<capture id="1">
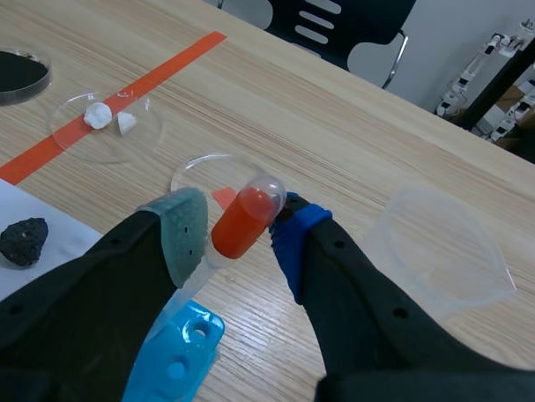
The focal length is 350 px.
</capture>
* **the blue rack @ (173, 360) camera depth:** 14.0 centimetres.
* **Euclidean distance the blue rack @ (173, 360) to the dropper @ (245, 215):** 8.2 centimetres.
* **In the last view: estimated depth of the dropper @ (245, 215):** 9.6 centimetres.
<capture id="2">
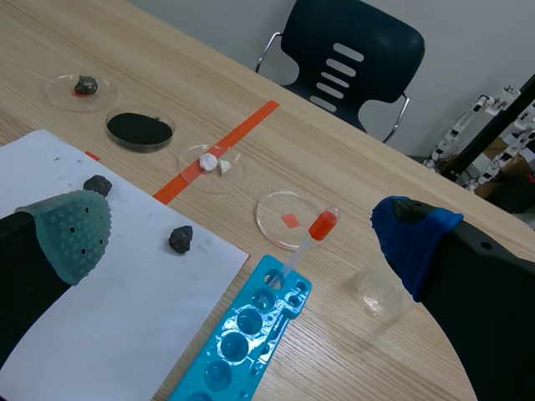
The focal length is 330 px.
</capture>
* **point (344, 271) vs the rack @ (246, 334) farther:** Point (344, 271).
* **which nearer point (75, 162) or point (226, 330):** Point (226, 330).
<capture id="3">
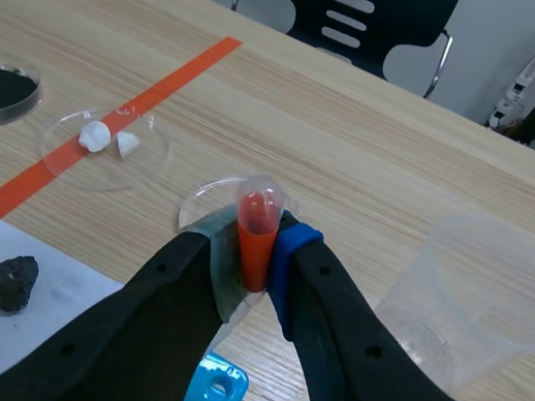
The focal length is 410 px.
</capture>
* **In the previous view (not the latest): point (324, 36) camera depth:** 105.6 centimetres.
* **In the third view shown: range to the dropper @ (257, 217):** 9.4 centimetres.
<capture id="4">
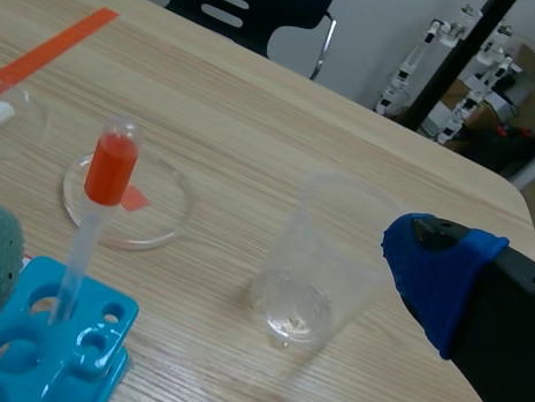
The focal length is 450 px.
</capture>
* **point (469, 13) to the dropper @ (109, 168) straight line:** 166.2 centimetres.
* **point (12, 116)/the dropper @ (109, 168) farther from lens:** Point (12, 116).
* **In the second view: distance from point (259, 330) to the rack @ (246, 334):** 1.0 centimetres.
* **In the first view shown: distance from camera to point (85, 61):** 34.6 centimetres.
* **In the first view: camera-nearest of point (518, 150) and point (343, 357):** Point (343, 357).
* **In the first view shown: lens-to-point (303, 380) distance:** 21.8 centimetres.
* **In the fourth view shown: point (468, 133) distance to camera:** 195.6 centimetres.
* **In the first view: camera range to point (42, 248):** 22.3 centimetres.
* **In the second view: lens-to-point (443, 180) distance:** 60.3 centimetres.
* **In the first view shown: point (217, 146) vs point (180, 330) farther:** Point (217, 146).
